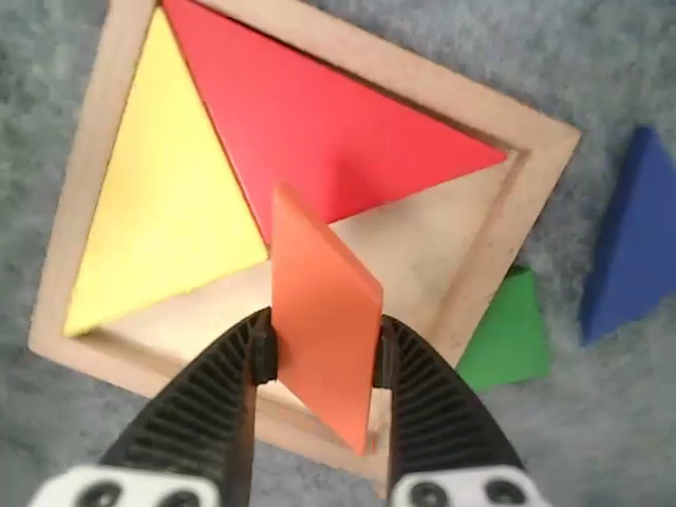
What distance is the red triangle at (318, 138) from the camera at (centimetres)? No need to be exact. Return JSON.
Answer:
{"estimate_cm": 13}
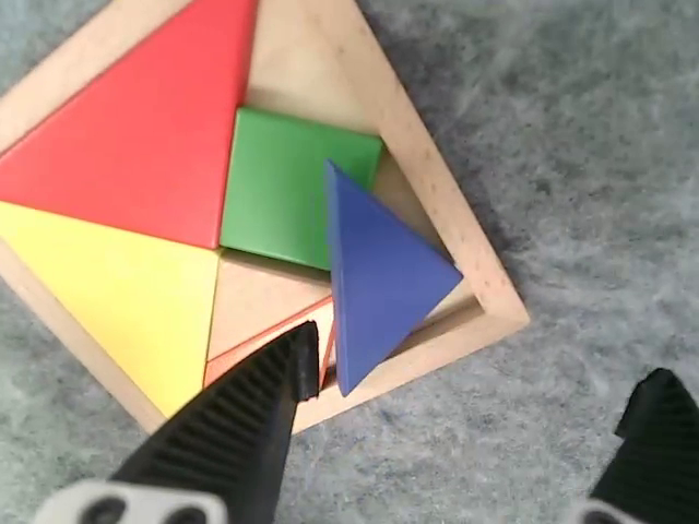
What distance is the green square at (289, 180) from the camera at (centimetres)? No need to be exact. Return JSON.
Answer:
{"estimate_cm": 13}
